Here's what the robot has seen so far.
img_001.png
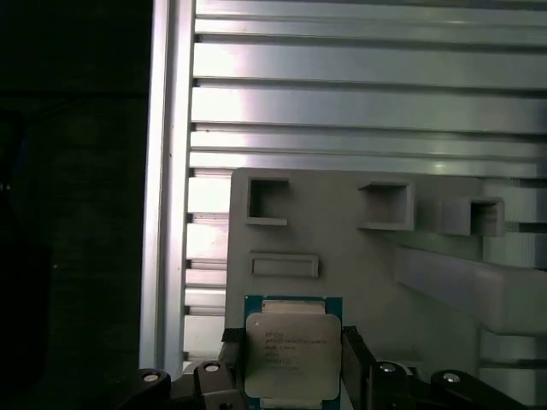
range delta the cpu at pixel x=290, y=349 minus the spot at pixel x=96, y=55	-989 mm
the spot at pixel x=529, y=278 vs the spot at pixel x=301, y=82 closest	The spot at pixel x=529, y=278
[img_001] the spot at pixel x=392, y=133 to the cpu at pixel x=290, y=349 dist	221 mm
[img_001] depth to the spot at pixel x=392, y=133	299 mm
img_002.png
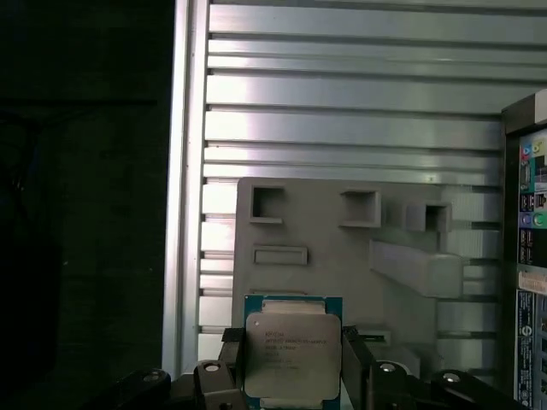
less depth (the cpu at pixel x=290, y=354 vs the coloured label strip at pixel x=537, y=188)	The cpu
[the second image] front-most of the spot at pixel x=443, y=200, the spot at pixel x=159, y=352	The spot at pixel x=443, y=200
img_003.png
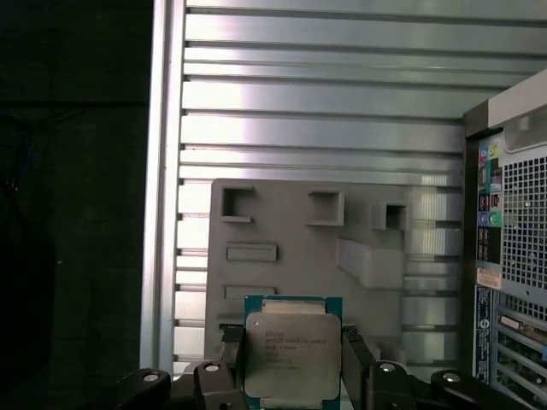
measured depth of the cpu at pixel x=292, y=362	150 mm
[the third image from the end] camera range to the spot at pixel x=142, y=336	292 mm
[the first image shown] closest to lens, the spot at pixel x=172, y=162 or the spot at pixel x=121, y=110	The spot at pixel x=172, y=162
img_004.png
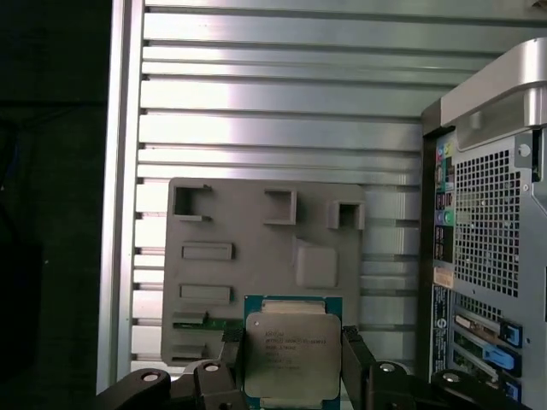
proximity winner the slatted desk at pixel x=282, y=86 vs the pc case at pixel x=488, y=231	The pc case
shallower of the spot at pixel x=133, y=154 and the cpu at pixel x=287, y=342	The cpu at pixel x=287, y=342
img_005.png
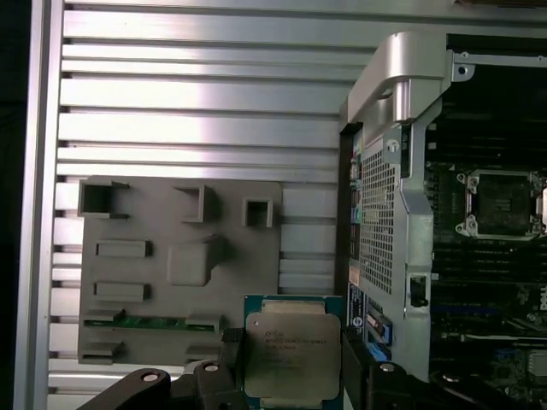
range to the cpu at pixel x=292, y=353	150 mm
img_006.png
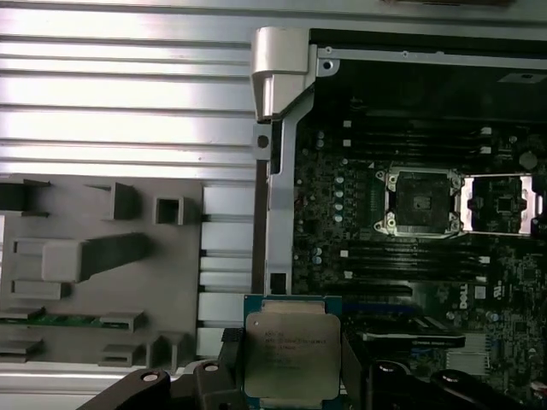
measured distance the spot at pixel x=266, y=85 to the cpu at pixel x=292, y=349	163 mm
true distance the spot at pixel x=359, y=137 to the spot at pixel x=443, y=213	122 mm
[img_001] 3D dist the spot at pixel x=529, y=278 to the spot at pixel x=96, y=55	1335 mm
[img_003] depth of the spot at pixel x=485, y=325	367 mm
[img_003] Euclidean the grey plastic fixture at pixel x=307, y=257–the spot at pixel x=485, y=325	206 mm
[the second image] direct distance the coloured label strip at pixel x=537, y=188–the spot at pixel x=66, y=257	1321 mm
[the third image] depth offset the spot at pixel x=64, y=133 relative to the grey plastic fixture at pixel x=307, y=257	844 mm
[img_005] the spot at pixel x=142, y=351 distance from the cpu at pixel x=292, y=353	287 mm
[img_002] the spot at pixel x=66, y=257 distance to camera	1189 mm
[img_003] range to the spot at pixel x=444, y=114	390 mm
